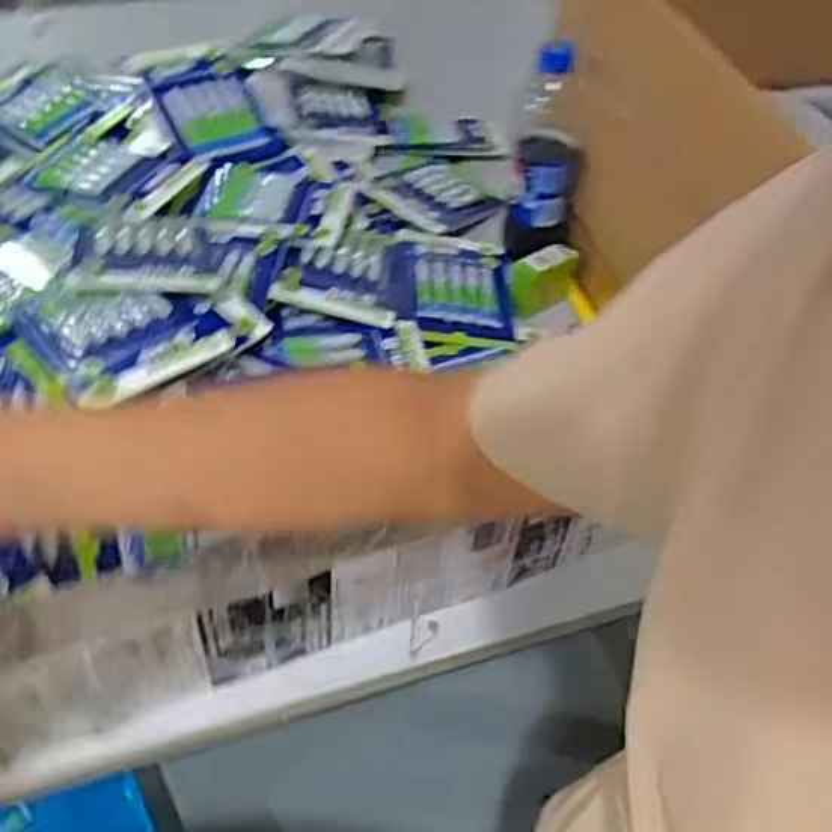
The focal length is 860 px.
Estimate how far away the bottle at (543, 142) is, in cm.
84.8
